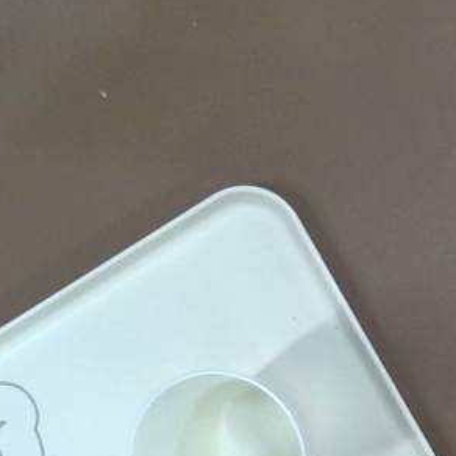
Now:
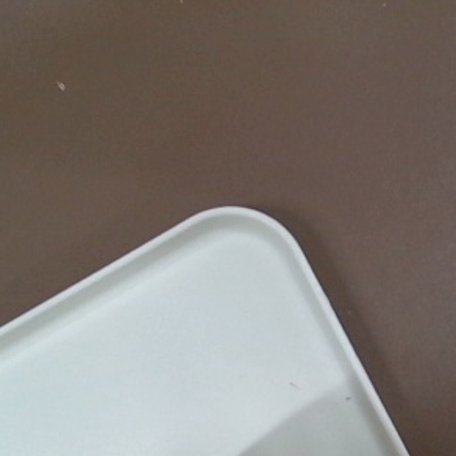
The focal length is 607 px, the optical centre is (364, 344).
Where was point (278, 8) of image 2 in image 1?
[272, 29]
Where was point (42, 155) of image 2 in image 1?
[93, 149]
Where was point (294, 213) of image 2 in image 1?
[291, 188]
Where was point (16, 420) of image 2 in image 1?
[84, 355]
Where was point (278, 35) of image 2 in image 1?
[273, 50]
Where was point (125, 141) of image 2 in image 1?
[157, 136]
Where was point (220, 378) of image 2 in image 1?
[240, 316]
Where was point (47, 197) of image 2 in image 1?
[98, 182]
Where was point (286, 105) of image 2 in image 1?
[281, 105]
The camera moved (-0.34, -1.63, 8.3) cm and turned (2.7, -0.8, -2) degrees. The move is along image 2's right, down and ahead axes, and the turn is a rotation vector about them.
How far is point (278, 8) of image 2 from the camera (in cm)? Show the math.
Match in image 1: (272, 29)
Lens distortion: small
Corrected for the turn = (272, 29) rotated by (-2.7, 0.8, 2) degrees = (293, 62)
Parallax in y = 62 − 8 = 54 px
Pixels from centre = 62 − 344 = -282 px
Depth = (focal length × move down − pixels from centre × move ahead) / parallax = (607 × (-1.63) − (-282) × 8.3) / 54 = (-989.41 − (-2340.6)) / 54 = 1351.19 / 54 = 25.0 cm
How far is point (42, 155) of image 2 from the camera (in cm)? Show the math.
Match in image 1: (93, 149)
Lens distortion: small
Corrected for the turn = (93, 149) rotated by (-2.7, 0.8, 2) degrees = (113, 172)
Parallax in x = 113 − 42 = 71 px
Pixels from centre = 113 − 364 = -251 px
Depth = (focal length × move right − pixels from centre × move ahead) / parallax = (607 × (-0.34) − (-251) × 8.3) / 71 = (-206.38 − (-2083.3)) / 71 = 1876.92 / 71 = 26.4 cm
